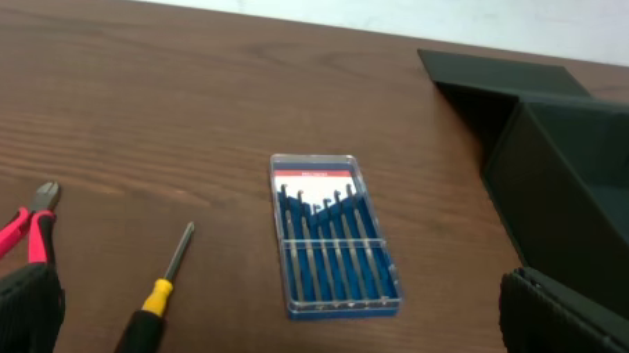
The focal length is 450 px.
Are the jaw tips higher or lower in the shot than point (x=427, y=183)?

Lower

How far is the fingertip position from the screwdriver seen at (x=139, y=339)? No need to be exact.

About 0.17 m

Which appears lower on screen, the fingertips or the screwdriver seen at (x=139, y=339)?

The screwdriver seen at (x=139, y=339)

